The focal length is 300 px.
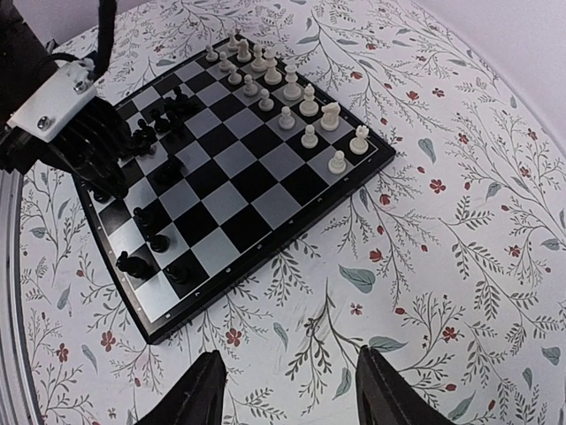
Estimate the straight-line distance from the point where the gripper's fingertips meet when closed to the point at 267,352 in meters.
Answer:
0.144

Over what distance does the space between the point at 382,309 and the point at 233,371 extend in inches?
5.20

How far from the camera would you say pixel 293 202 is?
25.8 centimetres

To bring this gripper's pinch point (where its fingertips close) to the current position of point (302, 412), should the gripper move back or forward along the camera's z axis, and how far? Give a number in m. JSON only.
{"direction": "forward", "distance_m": 0.107}

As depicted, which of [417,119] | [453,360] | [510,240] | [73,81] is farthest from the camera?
[417,119]

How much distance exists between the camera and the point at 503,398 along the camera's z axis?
0.184 m

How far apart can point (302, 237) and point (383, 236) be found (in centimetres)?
7.2

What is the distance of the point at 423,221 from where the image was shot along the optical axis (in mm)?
260

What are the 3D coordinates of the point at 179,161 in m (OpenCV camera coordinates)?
(-0.099, -0.046, 0.273)

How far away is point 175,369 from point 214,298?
73 mm

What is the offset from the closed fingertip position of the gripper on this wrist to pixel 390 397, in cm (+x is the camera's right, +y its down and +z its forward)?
(2.6, -0.4, -2.8)

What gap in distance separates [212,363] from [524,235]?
0.318 metres

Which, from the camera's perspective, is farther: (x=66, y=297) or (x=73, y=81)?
(x=66, y=297)

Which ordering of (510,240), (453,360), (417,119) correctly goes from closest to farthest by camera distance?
(453,360) → (510,240) → (417,119)

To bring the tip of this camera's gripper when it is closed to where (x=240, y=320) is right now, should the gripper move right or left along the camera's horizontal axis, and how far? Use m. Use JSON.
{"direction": "left", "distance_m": 0.037}

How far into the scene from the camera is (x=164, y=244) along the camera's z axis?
0.245m

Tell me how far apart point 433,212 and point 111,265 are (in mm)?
304

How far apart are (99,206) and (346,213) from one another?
244mm

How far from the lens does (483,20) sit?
34.7cm

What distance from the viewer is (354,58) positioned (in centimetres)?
35.9

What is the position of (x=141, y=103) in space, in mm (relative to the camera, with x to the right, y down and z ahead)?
(-175, -131, 325)

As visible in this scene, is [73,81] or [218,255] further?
[218,255]

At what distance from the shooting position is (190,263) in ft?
0.788

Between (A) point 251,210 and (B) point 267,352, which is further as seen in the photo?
(A) point 251,210

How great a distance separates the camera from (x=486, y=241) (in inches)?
9.74

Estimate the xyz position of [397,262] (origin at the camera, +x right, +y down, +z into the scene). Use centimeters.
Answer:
(9.8, 4.5, 24.7)

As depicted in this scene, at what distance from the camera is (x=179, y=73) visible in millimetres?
343
